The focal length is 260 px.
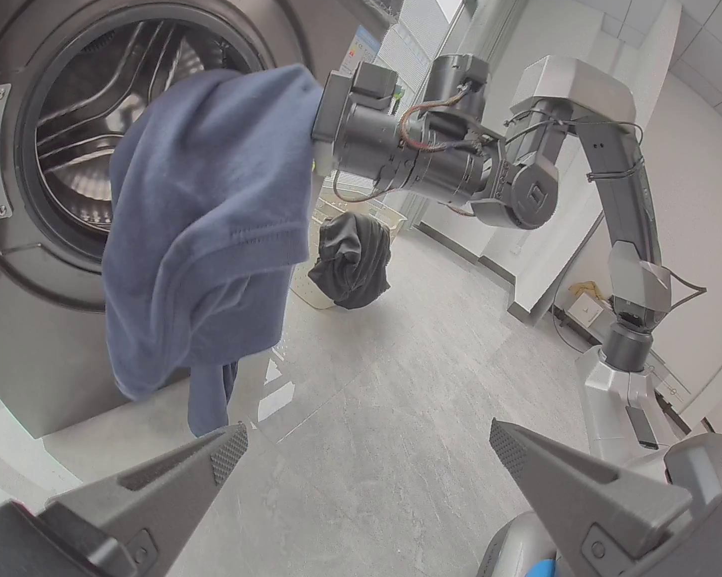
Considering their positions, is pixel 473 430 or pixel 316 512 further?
pixel 473 430

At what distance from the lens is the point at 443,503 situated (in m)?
0.464

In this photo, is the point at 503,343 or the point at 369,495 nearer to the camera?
the point at 369,495

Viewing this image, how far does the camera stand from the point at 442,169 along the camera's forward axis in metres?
0.187

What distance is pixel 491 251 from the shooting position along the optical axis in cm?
234.5

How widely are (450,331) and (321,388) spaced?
0.743 m

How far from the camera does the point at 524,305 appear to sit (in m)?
1.601

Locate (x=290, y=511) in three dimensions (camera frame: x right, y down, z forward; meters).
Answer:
(-0.126, 0.397, 0.364)

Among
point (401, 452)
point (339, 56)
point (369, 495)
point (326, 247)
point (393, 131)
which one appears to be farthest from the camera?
point (326, 247)

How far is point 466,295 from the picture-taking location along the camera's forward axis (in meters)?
1.650

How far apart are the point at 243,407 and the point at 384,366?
439mm

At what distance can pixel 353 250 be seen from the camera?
2.201 feet

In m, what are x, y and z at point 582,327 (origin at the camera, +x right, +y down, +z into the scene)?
(2.060, 0.355, 1.958)

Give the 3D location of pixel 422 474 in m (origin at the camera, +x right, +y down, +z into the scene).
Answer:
(0.143, 0.434, 0.516)

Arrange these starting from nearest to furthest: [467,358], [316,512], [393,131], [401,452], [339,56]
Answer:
[393,131]
[339,56]
[316,512]
[401,452]
[467,358]

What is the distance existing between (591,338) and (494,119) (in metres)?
2.170

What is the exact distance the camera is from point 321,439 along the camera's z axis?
0.514 metres

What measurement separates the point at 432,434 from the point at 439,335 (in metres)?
0.528

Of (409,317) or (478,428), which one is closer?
(478,428)

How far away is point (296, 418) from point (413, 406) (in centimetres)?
33.8

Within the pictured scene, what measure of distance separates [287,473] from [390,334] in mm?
616

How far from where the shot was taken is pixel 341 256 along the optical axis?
26.63 inches

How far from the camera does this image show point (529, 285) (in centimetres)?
160.0
